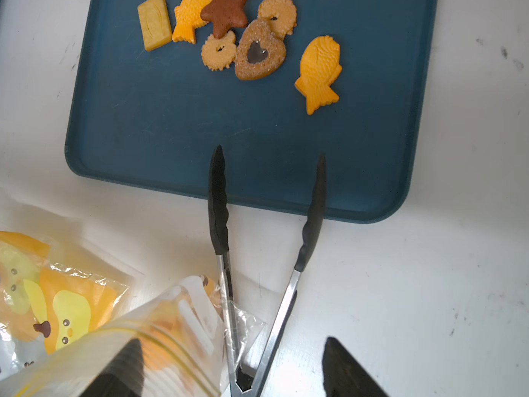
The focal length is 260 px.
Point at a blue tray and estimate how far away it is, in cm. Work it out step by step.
Position in the image: (174, 124)
Edges: (80, 58), (421, 108)
Apparent size = √((421 − 80)² + (108 − 58)²) = 345 px
Actual size ≈ 38.8 cm
Distance from the camera = focal length × actual size / apparent size = 260 × 38.8 / 345 = 29.2 cm
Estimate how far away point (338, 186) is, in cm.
23.5
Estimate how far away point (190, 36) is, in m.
0.28
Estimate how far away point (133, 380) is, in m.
0.09
